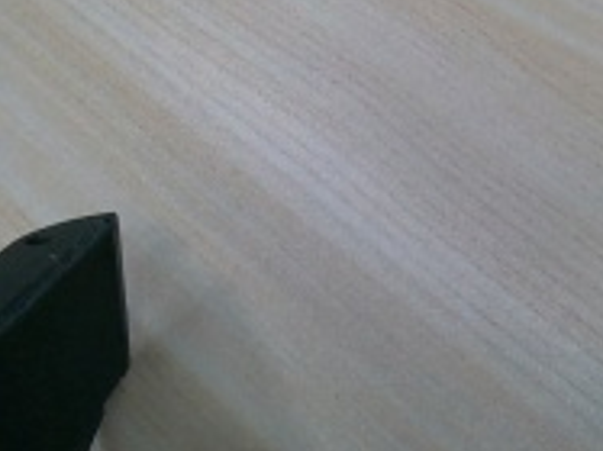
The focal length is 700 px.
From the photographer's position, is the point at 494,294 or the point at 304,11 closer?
the point at 494,294

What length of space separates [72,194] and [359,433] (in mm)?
59

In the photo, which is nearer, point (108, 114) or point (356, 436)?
point (356, 436)

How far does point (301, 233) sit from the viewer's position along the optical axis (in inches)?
4.33

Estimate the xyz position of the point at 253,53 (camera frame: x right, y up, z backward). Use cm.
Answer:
(-0.8, 3.1, -12.5)

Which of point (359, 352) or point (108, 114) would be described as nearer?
point (359, 352)

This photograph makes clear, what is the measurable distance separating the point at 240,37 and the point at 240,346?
5.7 cm

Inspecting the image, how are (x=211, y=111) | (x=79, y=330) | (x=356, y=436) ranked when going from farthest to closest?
(x=211, y=111)
(x=356, y=436)
(x=79, y=330)

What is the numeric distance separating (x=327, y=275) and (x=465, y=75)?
0.044 metres

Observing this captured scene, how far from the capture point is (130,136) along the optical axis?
12.0 cm

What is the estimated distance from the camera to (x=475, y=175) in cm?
11.1

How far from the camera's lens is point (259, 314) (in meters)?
0.105

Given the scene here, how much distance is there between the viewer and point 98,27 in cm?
13.1

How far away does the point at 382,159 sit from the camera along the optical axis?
114mm

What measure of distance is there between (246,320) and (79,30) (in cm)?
6.5

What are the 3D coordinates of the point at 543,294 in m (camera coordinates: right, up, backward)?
(0.036, -0.010, -0.103)

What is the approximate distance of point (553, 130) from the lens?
4.48 inches

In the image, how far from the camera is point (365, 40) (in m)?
0.125

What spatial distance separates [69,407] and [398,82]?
0.075 m

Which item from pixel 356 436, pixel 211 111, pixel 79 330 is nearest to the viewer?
pixel 79 330

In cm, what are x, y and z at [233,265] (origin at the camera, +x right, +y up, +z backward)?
(-1.0, -0.6, -10.9)

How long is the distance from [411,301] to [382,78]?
0.041m

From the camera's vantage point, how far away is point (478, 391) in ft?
0.320
